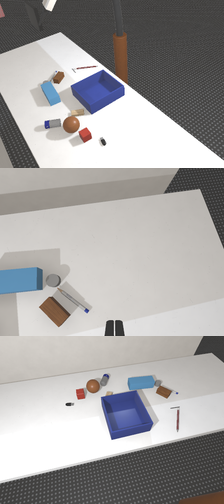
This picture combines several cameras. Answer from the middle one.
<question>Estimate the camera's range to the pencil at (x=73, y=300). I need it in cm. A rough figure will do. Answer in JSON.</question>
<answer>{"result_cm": 38}</answer>
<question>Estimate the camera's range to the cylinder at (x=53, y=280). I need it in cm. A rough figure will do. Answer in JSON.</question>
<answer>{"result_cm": 37}</answer>
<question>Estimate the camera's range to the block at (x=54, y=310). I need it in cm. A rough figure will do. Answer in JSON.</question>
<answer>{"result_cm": 35}</answer>
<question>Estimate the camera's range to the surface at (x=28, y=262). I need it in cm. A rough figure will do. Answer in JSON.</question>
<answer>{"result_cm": 40}</answer>
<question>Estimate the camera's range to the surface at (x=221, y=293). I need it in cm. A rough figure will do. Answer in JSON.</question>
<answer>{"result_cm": 42}</answer>
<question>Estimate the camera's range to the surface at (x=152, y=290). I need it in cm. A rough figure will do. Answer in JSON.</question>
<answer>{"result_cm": 40}</answer>
